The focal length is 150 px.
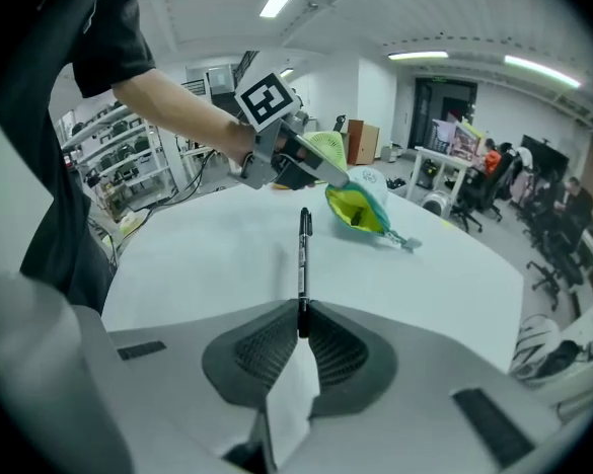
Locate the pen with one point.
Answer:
(303,259)

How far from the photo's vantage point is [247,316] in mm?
167

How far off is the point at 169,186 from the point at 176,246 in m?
3.572

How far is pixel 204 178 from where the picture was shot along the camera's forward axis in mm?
3086

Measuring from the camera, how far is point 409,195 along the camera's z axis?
155.3cm

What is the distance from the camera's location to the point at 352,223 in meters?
0.255

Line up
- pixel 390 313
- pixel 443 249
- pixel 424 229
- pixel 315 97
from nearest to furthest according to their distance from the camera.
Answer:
pixel 390 313 < pixel 443 249 < pixel 424 229 < pixel 315 97

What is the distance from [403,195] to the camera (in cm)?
168.6

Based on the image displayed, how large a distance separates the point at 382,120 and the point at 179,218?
14.544 feet

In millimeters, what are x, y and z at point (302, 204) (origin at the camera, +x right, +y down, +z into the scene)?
(14, -79, 362)

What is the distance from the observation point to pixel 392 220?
0.294m

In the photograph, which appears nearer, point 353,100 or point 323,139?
point 323,139

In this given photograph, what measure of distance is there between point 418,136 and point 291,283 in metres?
6.163

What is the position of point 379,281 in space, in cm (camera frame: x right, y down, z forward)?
(11.3, 6.2, 19.1)

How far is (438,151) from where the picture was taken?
1043 millimetres

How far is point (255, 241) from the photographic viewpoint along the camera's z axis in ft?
0.891

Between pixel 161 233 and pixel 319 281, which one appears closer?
pixel 319 281

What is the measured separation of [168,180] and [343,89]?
4.261m
